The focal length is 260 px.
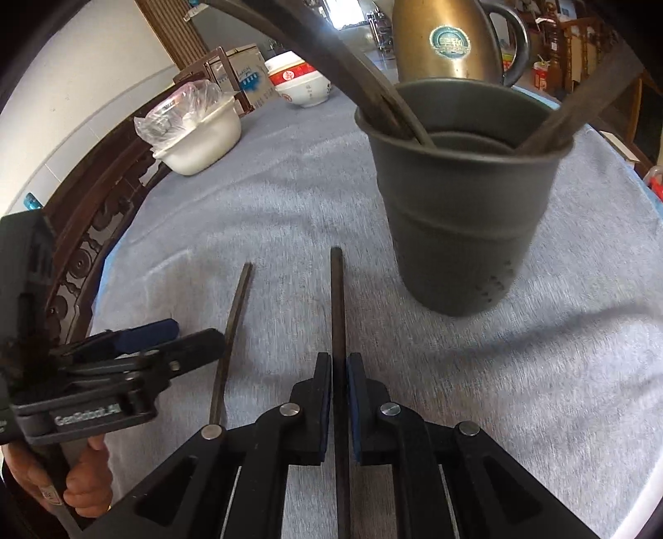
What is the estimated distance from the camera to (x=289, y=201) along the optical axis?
0.736ft

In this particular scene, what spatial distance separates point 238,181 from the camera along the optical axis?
0.286m

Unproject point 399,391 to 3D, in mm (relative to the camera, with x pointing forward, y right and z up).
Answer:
(119, 32, -50)

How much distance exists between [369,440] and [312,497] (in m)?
0.076

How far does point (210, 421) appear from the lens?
136 mm

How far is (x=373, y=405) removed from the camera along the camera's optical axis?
83 mm

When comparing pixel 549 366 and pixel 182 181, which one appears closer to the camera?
pixel 549 366

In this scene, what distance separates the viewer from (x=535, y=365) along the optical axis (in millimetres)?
97

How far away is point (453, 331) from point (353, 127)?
272 mm

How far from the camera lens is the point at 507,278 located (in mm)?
95

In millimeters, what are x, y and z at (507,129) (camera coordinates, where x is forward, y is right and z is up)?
(79, 79, 75)

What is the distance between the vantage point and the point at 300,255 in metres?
0.185

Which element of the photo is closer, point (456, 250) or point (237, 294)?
point (456, 250)

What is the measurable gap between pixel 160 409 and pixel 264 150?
1.112ft

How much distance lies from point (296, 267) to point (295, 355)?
0.065 metres

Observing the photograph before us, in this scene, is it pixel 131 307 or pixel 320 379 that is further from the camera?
pixel 131 307

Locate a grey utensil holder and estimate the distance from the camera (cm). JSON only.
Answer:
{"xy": [460, 215], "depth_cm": 6.7}

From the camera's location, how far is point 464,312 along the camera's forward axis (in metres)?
0.123
